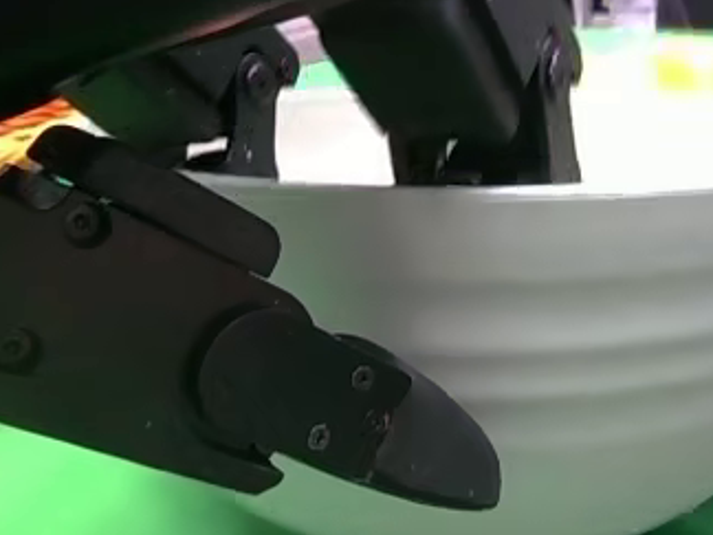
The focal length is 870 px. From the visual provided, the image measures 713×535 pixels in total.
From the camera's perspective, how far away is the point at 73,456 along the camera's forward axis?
0.928 feet

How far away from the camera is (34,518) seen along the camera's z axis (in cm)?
25.7

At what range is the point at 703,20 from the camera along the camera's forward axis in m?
3.033

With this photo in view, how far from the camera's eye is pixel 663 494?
0.535ft
